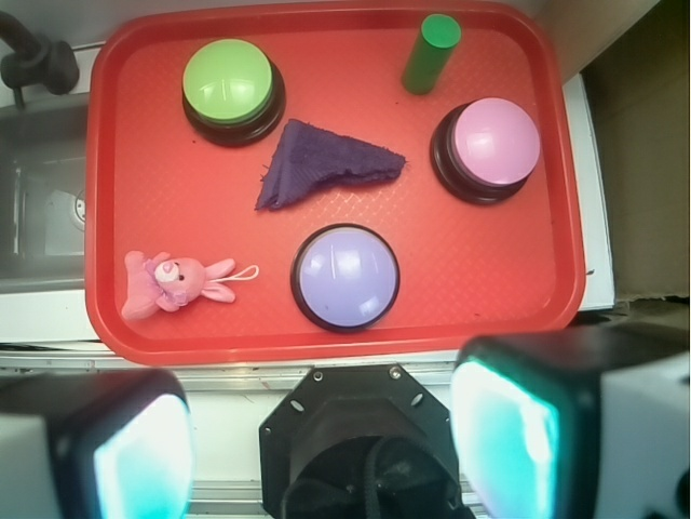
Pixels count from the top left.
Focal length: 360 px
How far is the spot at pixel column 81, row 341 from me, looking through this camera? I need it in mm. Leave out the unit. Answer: 282
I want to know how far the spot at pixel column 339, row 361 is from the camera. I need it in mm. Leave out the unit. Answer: 281
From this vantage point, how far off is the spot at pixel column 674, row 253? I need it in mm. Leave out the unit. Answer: 260
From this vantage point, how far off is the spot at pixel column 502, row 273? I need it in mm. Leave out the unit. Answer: 295
